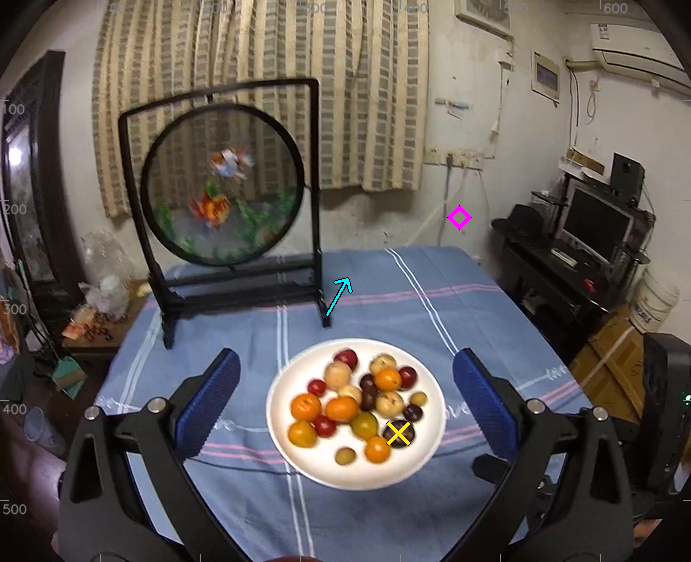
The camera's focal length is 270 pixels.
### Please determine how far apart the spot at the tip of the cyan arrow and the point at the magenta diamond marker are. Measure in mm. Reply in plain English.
The distance is about 895 mm.

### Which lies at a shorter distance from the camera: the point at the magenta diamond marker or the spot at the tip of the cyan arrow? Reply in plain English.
The spot at the tip of the cyan arrow sits closer.

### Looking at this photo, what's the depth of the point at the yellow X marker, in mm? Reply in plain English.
Somewhere near 304 mm.

